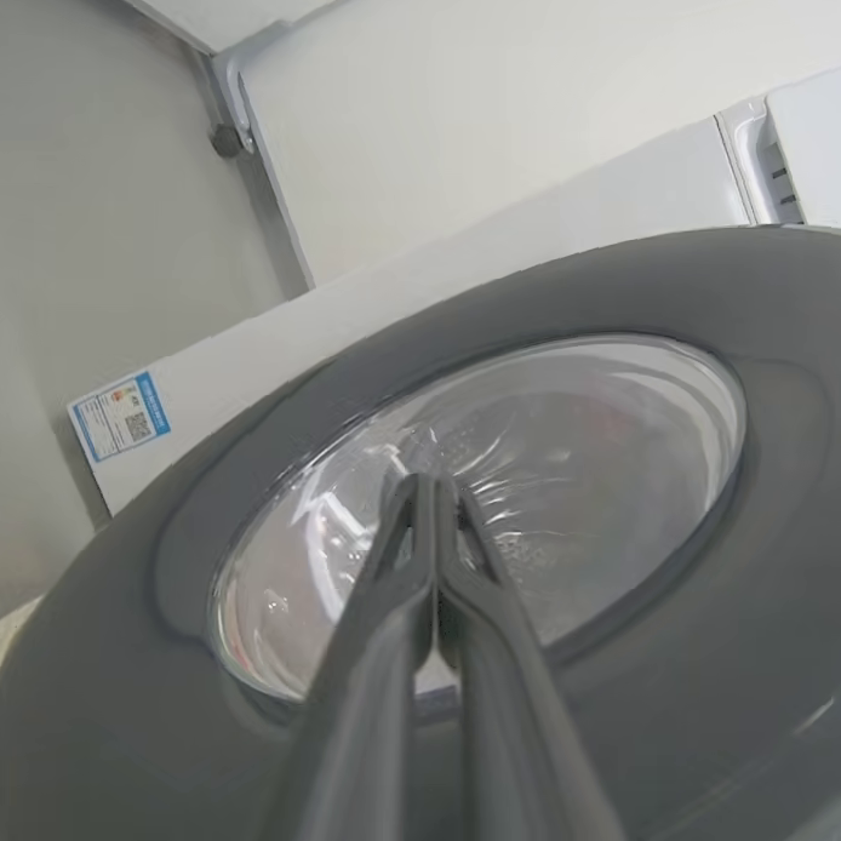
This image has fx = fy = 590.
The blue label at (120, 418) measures 0.065 meters across.
